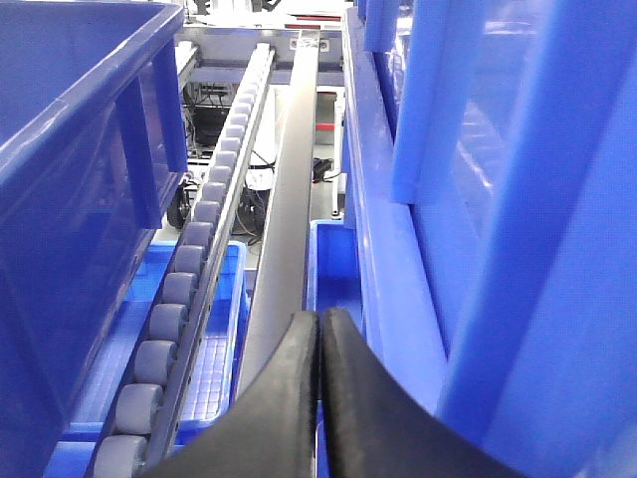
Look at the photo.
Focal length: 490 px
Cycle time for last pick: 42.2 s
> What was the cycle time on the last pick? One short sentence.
The last pick's cycle time was 42.2 s.
> From the camera's viewpoint, is point (467, 80) closer in than the rail seen at (289, 199)? Write 1 for yes and 0 for no.
1
> What's the length of the vector from point (467, 80) to the roller track seen at (190, 270)? Answer in centimetres. No need to be exact.
approx. 31 centimeters
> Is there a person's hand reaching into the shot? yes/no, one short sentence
No, there's no hand in view.
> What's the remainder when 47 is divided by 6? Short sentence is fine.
The remainder is 5.
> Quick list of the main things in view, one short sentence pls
Blue plastic bins, a track of grey rollers, a metal rail, dark gripper fingers and some cables in the background.
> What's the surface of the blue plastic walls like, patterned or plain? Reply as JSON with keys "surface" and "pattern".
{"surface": "smooth", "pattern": "plain"}
> Quick one: depth of point (232, 130)? Answer in centimetres. No need to be exact.
approx. 50 centimeters
